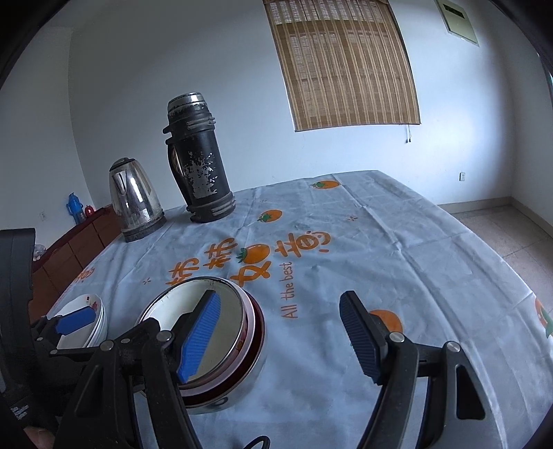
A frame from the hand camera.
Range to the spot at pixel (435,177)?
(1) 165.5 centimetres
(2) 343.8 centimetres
(1) 165.5 centimetres
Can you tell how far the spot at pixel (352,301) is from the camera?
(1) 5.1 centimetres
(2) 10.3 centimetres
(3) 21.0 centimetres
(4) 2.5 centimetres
(2) 10.3 centimetres
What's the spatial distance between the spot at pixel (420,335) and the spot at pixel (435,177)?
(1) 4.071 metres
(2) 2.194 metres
(2) 2.194 metres
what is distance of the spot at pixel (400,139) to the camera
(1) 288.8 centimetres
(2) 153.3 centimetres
(2) 153.3 centimetres
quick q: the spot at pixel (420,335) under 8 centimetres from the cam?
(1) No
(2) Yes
(1) No
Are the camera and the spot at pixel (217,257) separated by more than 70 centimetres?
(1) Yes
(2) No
(2) No
